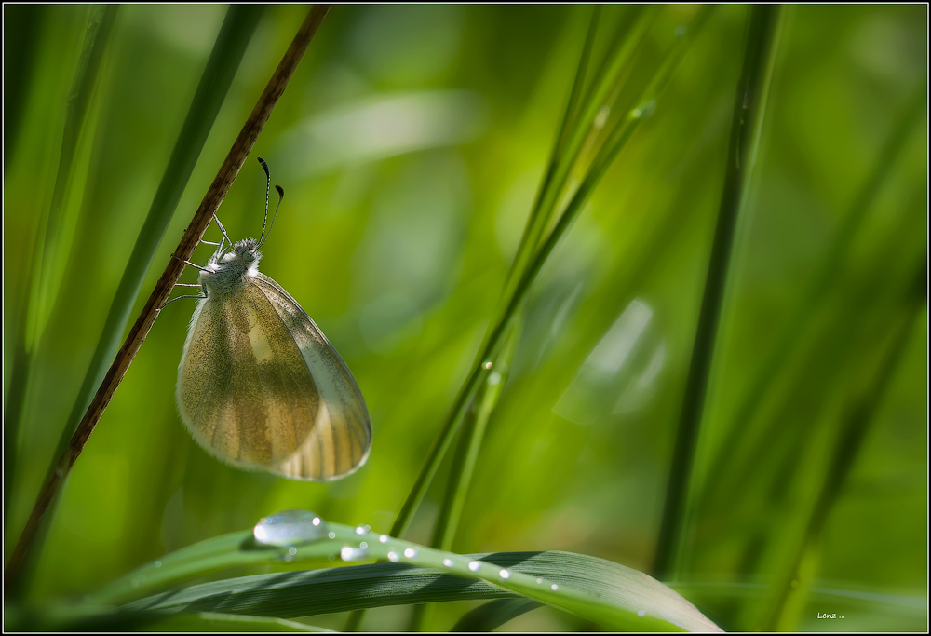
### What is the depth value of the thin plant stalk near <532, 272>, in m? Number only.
0.053

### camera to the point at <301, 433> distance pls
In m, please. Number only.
0.071

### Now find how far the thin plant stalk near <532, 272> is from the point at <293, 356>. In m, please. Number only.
0.033

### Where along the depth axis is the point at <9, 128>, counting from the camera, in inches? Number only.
2.2

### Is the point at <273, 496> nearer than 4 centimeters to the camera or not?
no

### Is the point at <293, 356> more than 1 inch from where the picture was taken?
yes

